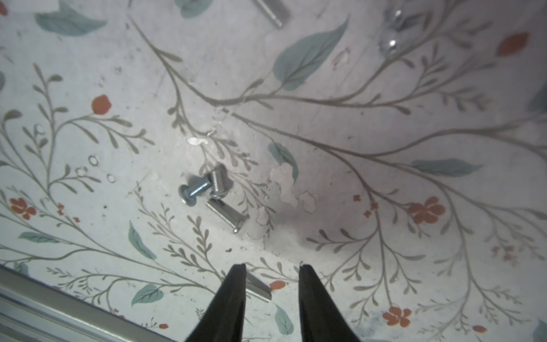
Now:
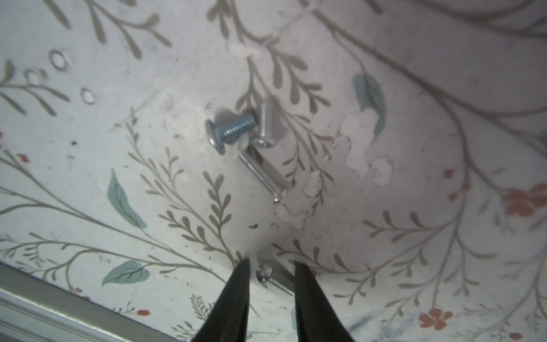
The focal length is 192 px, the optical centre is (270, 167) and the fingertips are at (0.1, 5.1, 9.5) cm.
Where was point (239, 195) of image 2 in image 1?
[214, 229]
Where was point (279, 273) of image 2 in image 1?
[255, 285]
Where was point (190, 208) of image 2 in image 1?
[183, 241]
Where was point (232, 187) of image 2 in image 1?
[208, 224]
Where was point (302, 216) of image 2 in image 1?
[262, 240]
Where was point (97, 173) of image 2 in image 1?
[120, 224]
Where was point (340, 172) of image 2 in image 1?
[278, 206]
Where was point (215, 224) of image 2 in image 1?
[202, 251]
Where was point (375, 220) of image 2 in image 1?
[315, 237]
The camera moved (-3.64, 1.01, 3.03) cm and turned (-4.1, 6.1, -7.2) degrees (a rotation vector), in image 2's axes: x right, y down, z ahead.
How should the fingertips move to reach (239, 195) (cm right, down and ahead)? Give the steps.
Match in image 1: (214, 229)
Lens distortion: small
Without the rotation = (214, 229) rotated by (4.1, -6.1, 7.2) degrees = (186, 207)
Disparity in x = 186 - 239 = -53 px
Pixels from centre = 186 - 270 = -84 px
Depth = (focal length * move right - pixels from centre * move ahead) / disparity = (192 * (-3.64) - (-84) * 3.03) / (-53) = (-698.88 - (-254.52)) / (-53) = -444.36 / (-53) = 8.4 cm
Right of the camera = (x - centre x) * depth / focal length = (239 - 270) * 8.4 / 192 = -1.4 cm
Down from the camera = (y - centre y) * depth / focal length = (195 - 167) * 8.4 / 192 = 1.2 cm
From the fingertips = (right, down, depth) - fingertips = (-1.4, 1.2, 8.4) - (0.1, 5.1, 9.5) = (-1.5, -3.9, -1.1) cm
If I closed now, would that point be between the fingertips? no
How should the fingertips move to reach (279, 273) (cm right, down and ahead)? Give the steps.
Match in image 1: (255, 285)
Lens distortion: small
Without the rotation = (255, 285) rotated by (4.1, -6.1, 7.2) degrees = (222, 265)
Disparity in x = 222 - 279 = -57 px
Pixels from centre = 222 - 270 = -48 px
Depth = (focal length * move right - pixels from centre * move ahead) / disparity = (192 * (-3.64) - (-48) * 3.03) / (-57) = (-698.88 - (-145.44)) / (-57) = -553.44 / (-57) = 9.7 cm
Right of the camera ~ 0.4 cm
Down from the camera ~ 5.0 cm
From the fingertips = (right, down, depth) - fingertips = (0.4, 5.0, 9.7) - (0.1, 5.1, 9.5) = (0.3, -0.1, 0.2) cm
If I closed now, would that point be between the fingertips? yes
